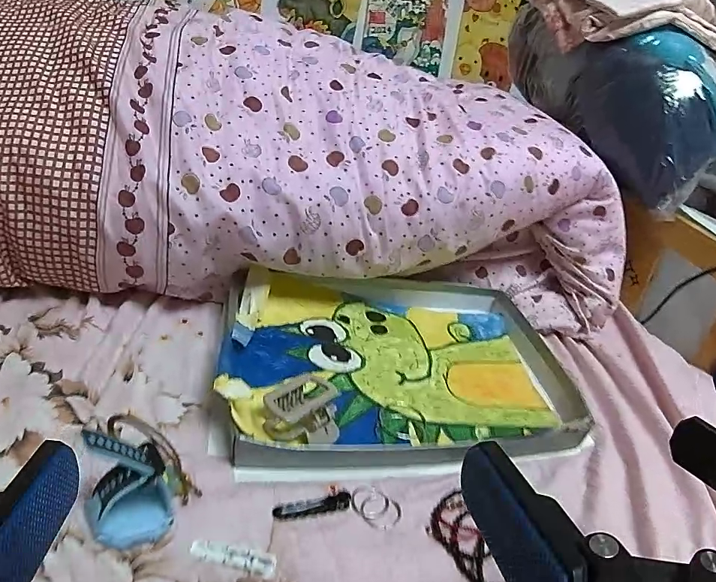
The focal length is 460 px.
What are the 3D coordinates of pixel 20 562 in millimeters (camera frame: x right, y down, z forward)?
(-63, 53, 60)

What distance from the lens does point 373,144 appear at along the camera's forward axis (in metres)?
0.488

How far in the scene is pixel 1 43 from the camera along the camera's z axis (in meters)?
0.343

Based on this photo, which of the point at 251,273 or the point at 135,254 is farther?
the point at 251,273

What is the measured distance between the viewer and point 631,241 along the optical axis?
680mm

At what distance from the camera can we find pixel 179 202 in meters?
0.390

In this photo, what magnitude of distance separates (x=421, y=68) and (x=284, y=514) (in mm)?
1241

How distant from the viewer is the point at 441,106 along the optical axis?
551mm

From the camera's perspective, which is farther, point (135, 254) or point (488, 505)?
point (135, 254)

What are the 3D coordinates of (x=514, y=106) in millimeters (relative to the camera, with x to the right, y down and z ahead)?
(239, -267, 614)

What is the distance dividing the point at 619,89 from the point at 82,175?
73.2cm

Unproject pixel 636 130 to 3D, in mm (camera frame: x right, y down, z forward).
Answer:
(434, -240, 576)

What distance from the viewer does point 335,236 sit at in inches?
18.12

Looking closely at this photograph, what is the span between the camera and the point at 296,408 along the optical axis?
0.347m

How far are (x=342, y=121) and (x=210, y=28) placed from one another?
206mm

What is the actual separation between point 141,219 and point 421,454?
320 millimetres

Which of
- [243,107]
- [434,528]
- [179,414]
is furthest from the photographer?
[243,107]

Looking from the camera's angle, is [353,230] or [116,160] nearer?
[116,160]

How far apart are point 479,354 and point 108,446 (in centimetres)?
41.9

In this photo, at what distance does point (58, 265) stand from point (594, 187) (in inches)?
25.37

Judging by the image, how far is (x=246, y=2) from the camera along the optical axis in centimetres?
93.6

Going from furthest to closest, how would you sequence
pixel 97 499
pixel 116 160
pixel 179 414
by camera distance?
pixel 116 160, pixel 179 414, pixel 97 499

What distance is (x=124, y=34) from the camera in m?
0.414
